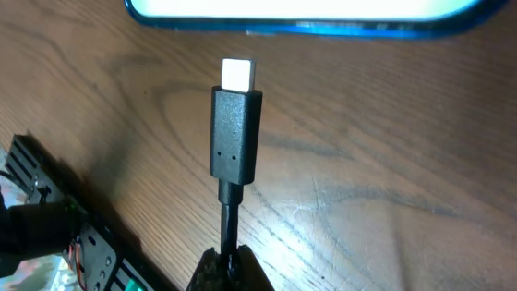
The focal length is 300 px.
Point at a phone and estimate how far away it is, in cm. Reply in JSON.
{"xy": [408, 18], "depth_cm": 20.9}
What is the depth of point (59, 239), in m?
0.33
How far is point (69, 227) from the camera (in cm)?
34.6
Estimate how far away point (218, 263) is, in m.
0.08
